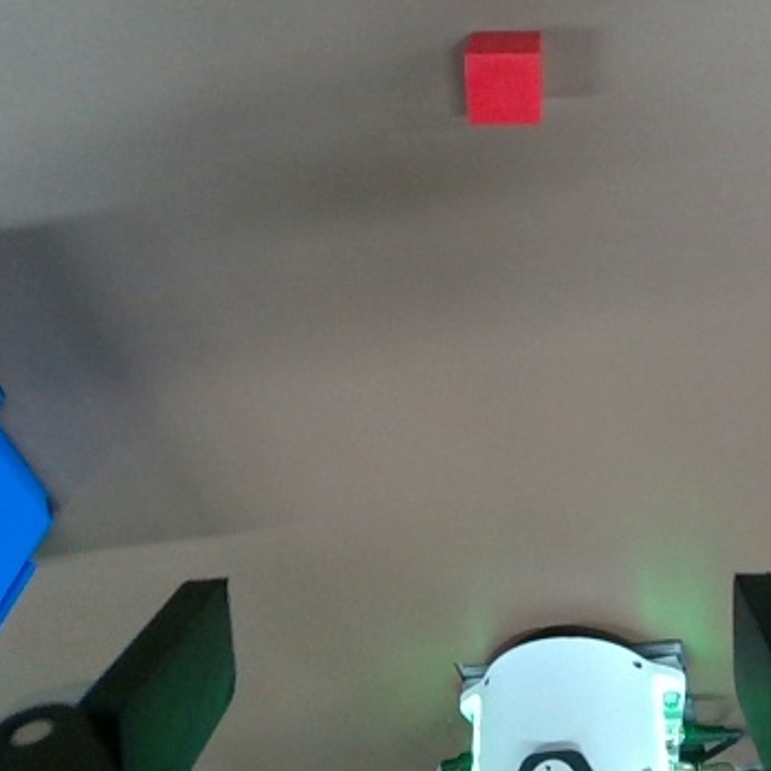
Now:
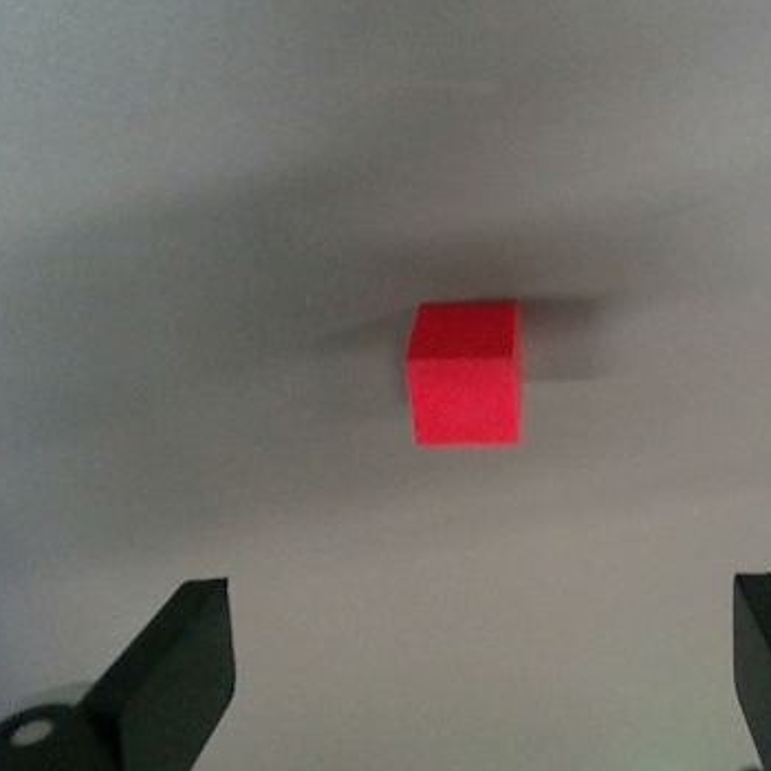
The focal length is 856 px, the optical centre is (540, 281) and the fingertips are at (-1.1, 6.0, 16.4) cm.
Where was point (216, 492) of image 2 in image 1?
[314, 189]
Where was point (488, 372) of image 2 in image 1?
[520, 65]
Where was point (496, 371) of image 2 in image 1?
[526, 64]
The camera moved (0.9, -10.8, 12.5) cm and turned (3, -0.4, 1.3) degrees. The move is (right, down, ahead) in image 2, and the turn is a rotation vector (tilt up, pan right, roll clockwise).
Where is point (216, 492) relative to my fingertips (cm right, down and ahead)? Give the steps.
Match in image 1: (314, 189)
Lens distortion: small
With the camera's turn undone = (314, 189) rotated by (-3, 0.4, -1.3) degrees = (320, 239)
Shift in y = 239 - 492 = -253 px
Pixels from centre = 239 - 281 = -42 px
Depth = (focal length * move down - pixels from centre * move ahead) / shift = (856 * (-10.8) - (-42) * 12.5) / (-253) = (-9244.8 - (-525)) / (-253) = -8719.8 / (-253) = 34.5 cm
Right of the camera = (x - centre x) * depth / focal length = (216 - 540) * 34.5 / 856 = -13.1 cm
Down from the camera = (y - centre y) * depth / focal length = (492 - 281) * 34.5 / 856 = 8.5 cm
From the fingertips = (right, down, depth) - fingertips = (-13.1, 8.5, 34.5) - (-1.1, 6.0, 16.4) = (-12.0, 2.5, 18.1) cm
Between the fingers? no
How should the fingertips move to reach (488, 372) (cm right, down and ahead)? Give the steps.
Match in image 1: (520, 65)
Lens distortion: small
With the camera's turn undone = (520, 65) rotated by (-3, 0.4, -1.3) degrees = (522, 113)
Shift in y = 113 - 372 = -259 px
Pixels from centre = 113 - 281 = -168 px
Depth = (focal length * move down - pixels from centre * move ahead) / shift = (856 * (-10.8) - (-168) * 12.5) / (-259) = (-9244.8 - (-2100)) / (-259) = -7144.8 / (-259) = 27.6 cm
Right of the camera = (x - centre x) * depth / focal length = (488 - 540) * 27.6 / 856 = -1.7 cm
Down from the camera = (y - centre y) * depth / focal length = (372 - 281) * 27.6 / 856 = 2.9 cm
From the fingertips = (right, down, depth) - fingertips = (-1.7, 2.9, 27.6) - (-1.1, 6.0, 16.4) = (-0.6, -3.1, 11.2) cm
Between the fingers? no
